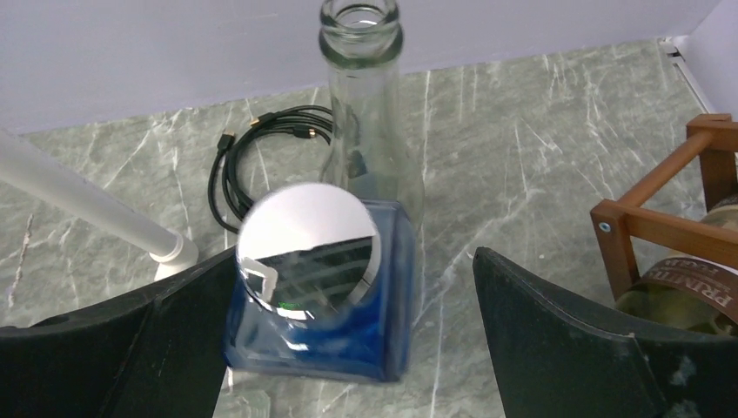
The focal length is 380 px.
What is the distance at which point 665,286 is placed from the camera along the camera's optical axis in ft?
0.726

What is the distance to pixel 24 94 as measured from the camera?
0.432 metres

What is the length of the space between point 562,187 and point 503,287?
1.207ft

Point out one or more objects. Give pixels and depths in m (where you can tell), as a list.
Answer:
- uncapped clear bottle (361,97)
- blue bottle (348,323): 0.106 m
- wine rack (613,245): 0.256 m
- coiled black cable (262,148)

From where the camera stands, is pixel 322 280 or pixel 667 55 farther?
pixel 667 55

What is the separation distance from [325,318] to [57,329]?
5.5 cm

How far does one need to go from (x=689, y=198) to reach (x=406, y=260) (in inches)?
17.93

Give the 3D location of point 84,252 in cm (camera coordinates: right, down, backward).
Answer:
(-32.0, 5.0, -41.0)

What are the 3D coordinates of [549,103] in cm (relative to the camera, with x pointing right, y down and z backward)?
(22.2, -13.3, -48.0)

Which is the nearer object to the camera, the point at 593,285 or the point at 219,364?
the point at 219,364

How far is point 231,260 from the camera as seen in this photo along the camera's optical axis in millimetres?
129

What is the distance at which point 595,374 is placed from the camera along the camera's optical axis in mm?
67

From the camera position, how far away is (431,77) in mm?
499

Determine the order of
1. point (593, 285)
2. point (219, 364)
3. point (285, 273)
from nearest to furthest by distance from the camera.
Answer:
point (285, 273) < point (219, 364) < point (593, 285)

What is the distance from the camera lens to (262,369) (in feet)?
0.373

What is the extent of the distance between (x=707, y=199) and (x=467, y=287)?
217mm

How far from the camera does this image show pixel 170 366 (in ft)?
0.300

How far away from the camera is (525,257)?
1.320 feet
